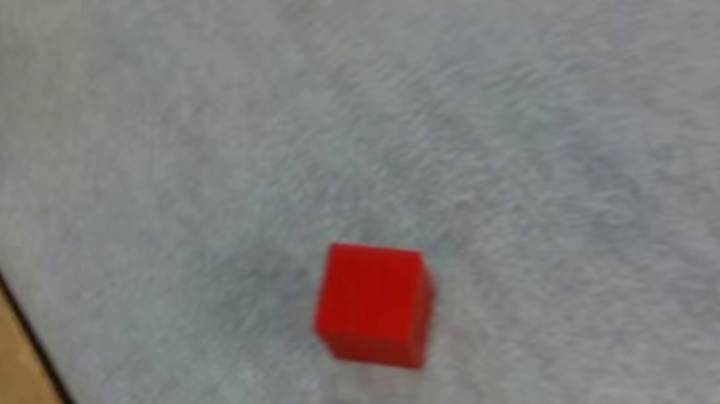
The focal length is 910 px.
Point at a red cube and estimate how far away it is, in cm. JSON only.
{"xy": [371, 304], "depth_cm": 36.2}
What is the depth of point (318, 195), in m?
0.429
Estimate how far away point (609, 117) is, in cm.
41.6
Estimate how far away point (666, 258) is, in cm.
38.7
